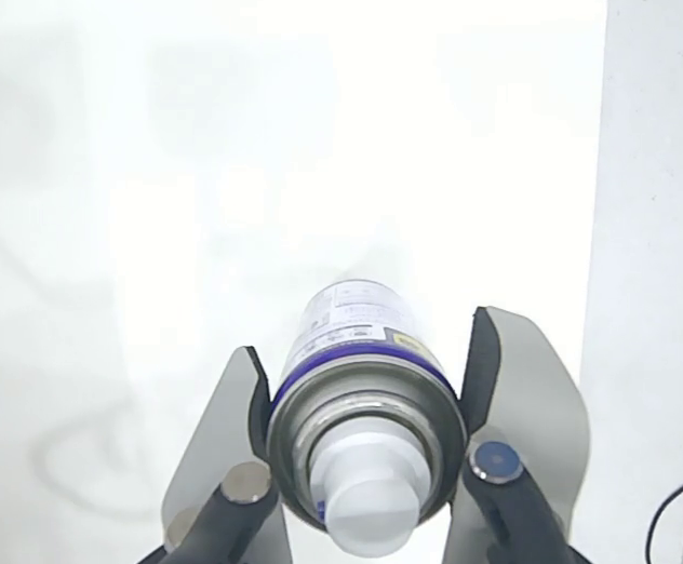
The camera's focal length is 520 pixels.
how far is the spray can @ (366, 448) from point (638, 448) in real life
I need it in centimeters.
The distance is about 95.3cm.
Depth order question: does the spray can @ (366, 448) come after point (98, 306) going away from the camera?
no
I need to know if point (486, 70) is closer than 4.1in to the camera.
no
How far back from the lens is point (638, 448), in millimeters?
I'd say 849mm.
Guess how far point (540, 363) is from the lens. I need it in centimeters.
10.1cm, roughly.
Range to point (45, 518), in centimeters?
Around 23.9cm.
